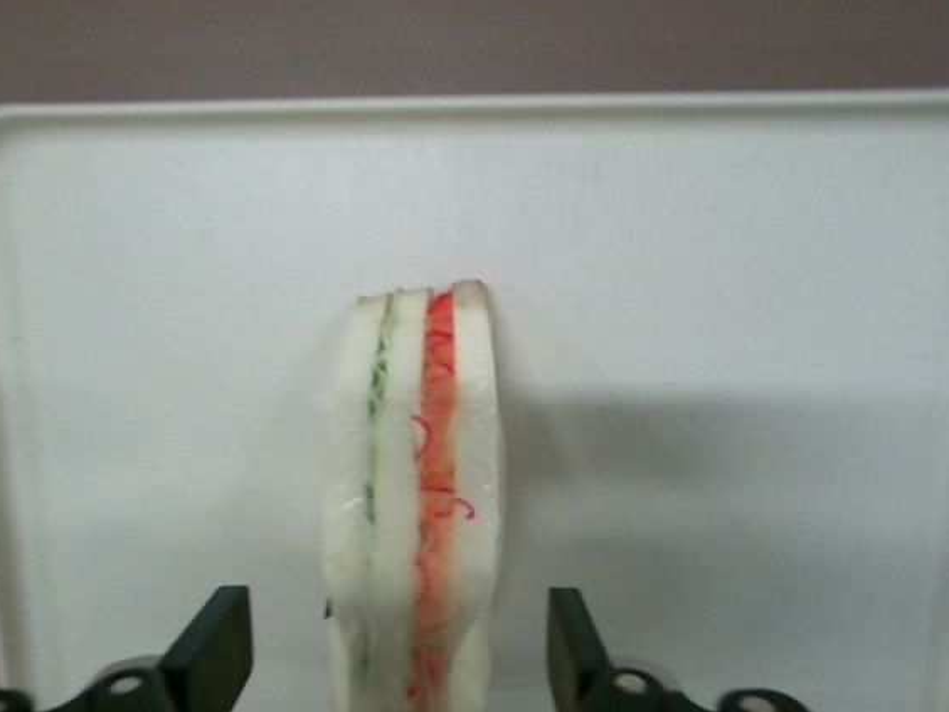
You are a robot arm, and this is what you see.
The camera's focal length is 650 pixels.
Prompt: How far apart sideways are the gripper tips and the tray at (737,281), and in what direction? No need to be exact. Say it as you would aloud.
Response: right eleven centimetres

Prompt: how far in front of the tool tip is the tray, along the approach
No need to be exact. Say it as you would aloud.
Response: eight centimetres

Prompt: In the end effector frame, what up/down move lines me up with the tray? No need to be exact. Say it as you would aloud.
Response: up eight centimetres

